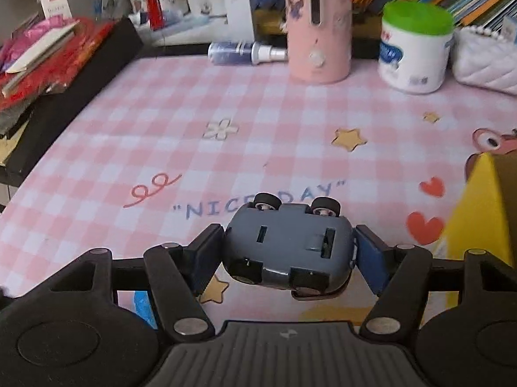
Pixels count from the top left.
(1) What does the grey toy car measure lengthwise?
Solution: 5.4 centimeters.
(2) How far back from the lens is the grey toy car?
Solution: 12.7 centimeters.
